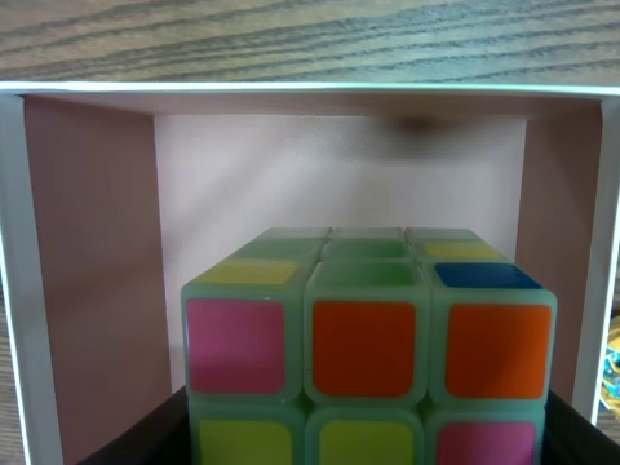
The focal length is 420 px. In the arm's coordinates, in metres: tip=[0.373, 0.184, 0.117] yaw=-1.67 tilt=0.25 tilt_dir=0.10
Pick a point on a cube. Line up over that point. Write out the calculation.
Cube: at (367, 296)
Spot straight below the gripper: (375, 255)
Gap right in the image: about 0.003 m
Gap up in the image: about 0.031 m (as if seen from straight overhead; perspective puts the point's pixel below the landing spot)
Image right, in the arm's axes = (cos(yaw), sin(yaw)) = (cos(-1.67), sin(-1.67)) = (-0.099, -0.995)
Image up, in the arm's axes = (-sin(yaw), cos(yaw)) = (0.995, -0.099)
Move = gap right * image right + gap up * image up = 0.003 * (-0.099, -0.995) + 0.031 * (0.995, -0.099) = (0.031, -0.006) m
Target = tip + move = (0.373, 0.184) + (0.031, -0.006) = (0.404, 0.178) m
Distance to move = sqrt(0.031^2 + (-0.006)^2) = 0.032 m
Lined up to begin with (within 0.02 m)? 0.032 >= 0.02, so no
